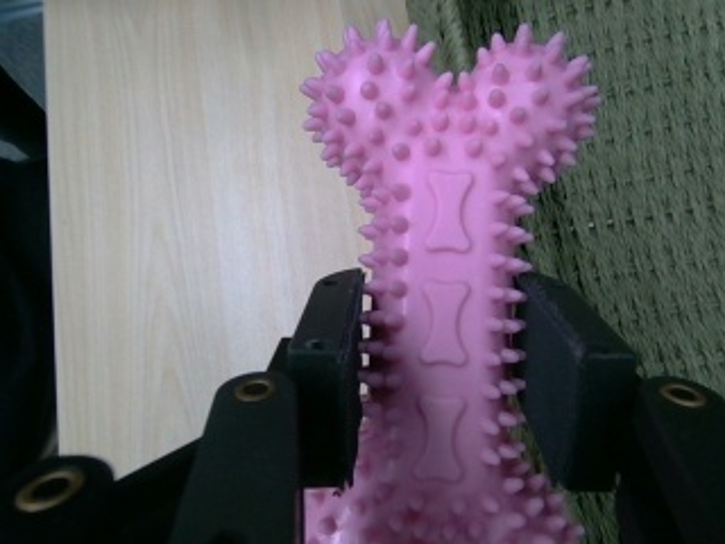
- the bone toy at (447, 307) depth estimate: 0.076 meters.
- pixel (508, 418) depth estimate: 0.074 meters.
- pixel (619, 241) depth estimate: 0.252 meters.
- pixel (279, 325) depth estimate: 0.278 meters.
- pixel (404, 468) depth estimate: 0.074 meters.
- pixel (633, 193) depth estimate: 0.255 meters.
